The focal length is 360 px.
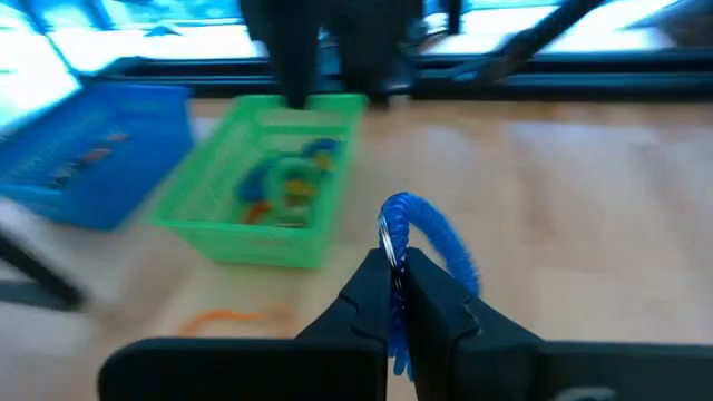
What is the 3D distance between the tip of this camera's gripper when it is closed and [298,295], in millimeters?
145

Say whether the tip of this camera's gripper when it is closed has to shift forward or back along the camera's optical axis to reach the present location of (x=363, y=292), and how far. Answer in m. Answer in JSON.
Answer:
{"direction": "back", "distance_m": 0.034}

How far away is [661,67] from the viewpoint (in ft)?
1.186

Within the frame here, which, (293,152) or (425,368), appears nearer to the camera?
(425,368)

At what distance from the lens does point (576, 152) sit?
0.310 meters

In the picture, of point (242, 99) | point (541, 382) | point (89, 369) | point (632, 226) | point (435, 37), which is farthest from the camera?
point (435, 37)

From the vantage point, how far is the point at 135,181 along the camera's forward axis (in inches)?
12.18

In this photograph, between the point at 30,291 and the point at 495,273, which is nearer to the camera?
the point at 495,273

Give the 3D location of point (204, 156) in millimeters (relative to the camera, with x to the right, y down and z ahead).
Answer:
(-116, -36, 269)

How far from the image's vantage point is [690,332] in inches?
7.71

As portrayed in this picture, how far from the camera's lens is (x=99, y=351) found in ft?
0.735

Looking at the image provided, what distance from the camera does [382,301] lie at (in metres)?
0.071

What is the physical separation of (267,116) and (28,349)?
236 millimetres

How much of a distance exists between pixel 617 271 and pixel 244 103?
309 millimetres

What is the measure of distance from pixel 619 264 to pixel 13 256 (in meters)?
0.365

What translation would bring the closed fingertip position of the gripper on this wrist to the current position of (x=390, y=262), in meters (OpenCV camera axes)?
(-0.002, -0.004, -0.013)

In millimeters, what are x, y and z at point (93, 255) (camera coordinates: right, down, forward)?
(-212, 41, 283)

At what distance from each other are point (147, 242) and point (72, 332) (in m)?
0.078

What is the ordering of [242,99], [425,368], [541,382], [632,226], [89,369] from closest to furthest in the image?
[541,382]
[425,368]
[89,369]
[632,226]
[242,99]

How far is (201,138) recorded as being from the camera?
1.275 ft

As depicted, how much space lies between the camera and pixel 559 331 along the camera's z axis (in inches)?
8.01

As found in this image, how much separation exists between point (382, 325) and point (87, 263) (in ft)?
1.006

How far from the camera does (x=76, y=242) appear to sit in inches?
11.66

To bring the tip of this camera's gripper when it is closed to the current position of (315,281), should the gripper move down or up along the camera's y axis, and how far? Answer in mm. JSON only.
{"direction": "down", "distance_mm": 33}

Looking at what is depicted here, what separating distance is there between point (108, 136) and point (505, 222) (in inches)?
15.68

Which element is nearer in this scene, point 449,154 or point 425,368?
point 425,368

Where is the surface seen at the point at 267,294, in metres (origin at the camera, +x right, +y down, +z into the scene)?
(-0.062, 0.061, 0.241)
